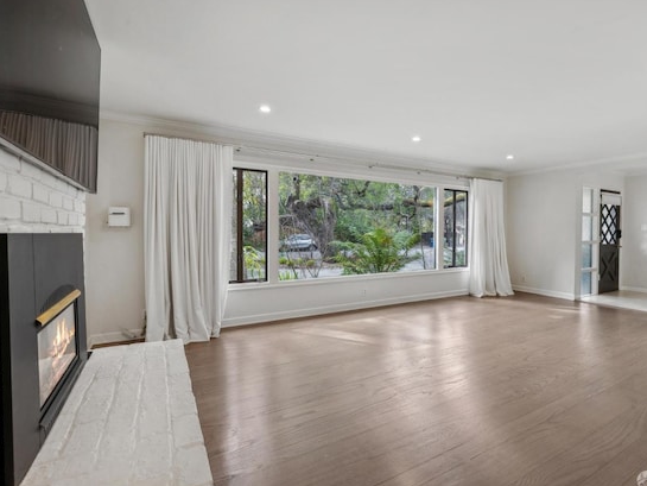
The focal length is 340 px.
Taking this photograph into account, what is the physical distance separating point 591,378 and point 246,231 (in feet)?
12.7

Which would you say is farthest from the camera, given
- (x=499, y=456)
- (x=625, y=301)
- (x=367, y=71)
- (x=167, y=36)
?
(x=625, y=301)

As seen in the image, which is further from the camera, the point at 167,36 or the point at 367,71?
the point at 367,71

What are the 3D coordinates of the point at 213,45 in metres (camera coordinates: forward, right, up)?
(2.27, -0.72, 1.29)

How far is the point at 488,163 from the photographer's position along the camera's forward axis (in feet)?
19.5

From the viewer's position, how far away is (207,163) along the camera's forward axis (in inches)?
156

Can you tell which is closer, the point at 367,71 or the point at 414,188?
the point at 367,71

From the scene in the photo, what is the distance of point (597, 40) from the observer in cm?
206

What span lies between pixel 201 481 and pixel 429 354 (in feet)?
8.43

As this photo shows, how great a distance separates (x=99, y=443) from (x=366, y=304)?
4.25m

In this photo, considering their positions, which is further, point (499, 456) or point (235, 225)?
point (235, 225)

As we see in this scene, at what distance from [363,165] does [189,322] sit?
3272 millimetres

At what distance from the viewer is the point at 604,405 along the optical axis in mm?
2339

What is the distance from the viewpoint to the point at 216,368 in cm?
310

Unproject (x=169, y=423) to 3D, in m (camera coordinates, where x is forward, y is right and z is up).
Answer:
(1.67, -0.73, -0.85)

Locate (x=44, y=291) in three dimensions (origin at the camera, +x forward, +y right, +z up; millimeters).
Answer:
(1517, -1183, -206)

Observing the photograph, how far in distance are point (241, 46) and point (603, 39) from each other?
2.28m

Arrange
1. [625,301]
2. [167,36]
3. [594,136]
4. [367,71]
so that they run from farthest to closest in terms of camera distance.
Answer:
[625,301] → [594,136] → [367,71] → [167,36]

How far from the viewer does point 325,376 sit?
2.92 m

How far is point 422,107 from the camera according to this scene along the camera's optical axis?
3.29 m

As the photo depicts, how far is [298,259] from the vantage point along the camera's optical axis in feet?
18.3

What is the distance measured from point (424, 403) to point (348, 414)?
0.56 metres

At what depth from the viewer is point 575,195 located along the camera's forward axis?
582 centimetres
